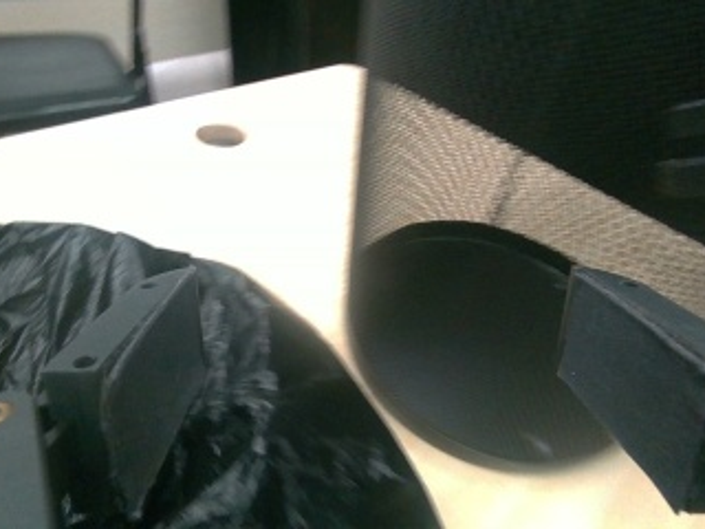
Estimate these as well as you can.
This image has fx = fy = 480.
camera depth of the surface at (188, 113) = 47.5 centimeters
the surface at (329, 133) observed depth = 48.5 centimeters
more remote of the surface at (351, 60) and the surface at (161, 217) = the surface at (351, 60)
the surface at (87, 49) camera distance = 109.0 centimeters
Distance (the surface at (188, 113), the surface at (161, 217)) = 17.1 centimeters
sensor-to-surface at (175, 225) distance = 34.8 centimeters
